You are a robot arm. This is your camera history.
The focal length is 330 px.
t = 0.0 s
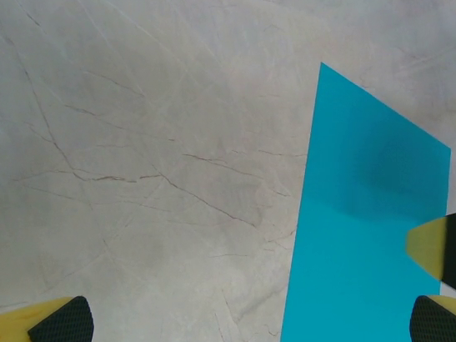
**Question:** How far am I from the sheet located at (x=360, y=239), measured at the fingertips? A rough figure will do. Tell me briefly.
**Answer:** 0.17 metres, roughly.

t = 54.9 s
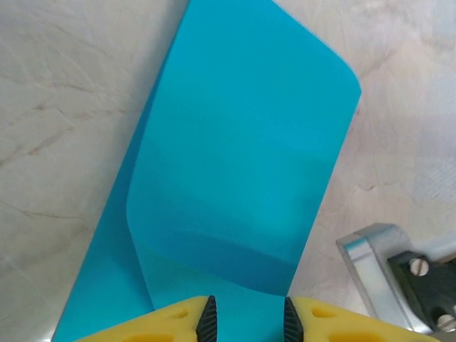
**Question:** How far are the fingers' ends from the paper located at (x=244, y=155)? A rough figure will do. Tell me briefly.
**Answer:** Something like 0.07 metres.

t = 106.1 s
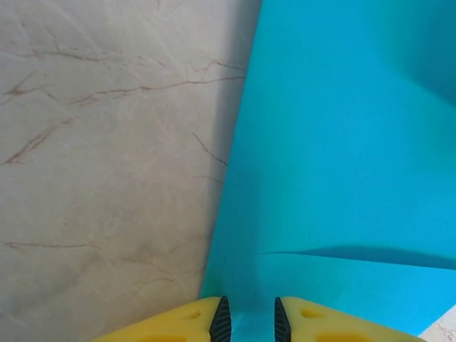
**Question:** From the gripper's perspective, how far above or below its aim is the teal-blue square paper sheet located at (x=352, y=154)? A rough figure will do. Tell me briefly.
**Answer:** 0.04 metres up.

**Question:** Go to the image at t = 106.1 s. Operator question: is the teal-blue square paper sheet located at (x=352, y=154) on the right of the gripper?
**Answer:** yes

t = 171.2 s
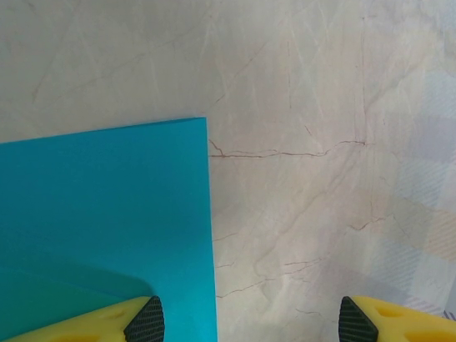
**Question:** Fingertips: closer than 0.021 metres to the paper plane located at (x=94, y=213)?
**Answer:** no

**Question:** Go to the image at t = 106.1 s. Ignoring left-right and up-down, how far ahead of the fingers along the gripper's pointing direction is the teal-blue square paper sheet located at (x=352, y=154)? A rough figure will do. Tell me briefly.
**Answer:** Around 0.03 metres forward.

